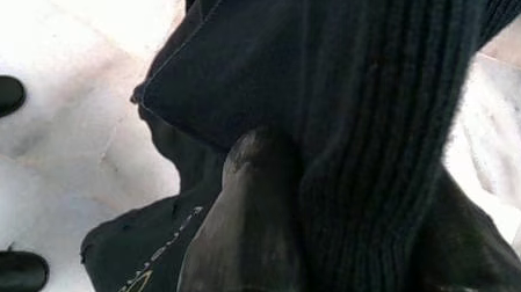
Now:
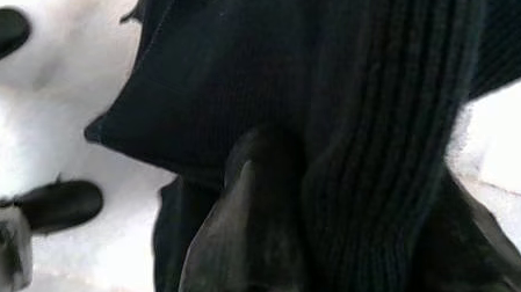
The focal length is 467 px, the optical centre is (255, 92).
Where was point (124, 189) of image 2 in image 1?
[71, 270]
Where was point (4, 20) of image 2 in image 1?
[4, 85]
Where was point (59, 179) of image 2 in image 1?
[11, 248]
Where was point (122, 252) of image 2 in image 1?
out of view
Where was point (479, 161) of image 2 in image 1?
out of view
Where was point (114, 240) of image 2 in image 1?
out of view
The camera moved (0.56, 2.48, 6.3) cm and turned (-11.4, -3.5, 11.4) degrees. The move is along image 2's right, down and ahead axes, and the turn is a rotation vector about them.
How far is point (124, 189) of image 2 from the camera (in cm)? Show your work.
Same point in image 1: (71, 270)
Lens distortion: small
Corrected for the turn = (71, 270) rotated by (11.4, 3.5, -11.4) degrees = (139, 195)
Shift in x = 139 - 124 = 15 px
Pixels from centre = 139 - 255 = -116 px
Depth = (focal length * move right - pixels from centre * move ahead) / shift = (467 * 0.56 - (-116) * 6.3) / 15 = (261.52 - (-730.8)) / 15 = 992.32 / 15 = 66.2 cm
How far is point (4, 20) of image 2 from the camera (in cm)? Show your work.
Same point in image 1: (4, 85)
Lens distortion: small
Corrected for the turn = (4, 85) rotated by (11.4, 3.5, -11.4) degrees = (31, 40)
Shift in x = 31 - 4 = 27 px
Pixels from centre = 31 - 255 = -224 px
Depth = (focal length * move right - pixels from centre * move ahead) / shift = (467 * 0.56 - (-224) * 6.3) / 27 = (261.52 - (-1411.2)) / 27 = 1672.72 / 27 = 62.0 cm
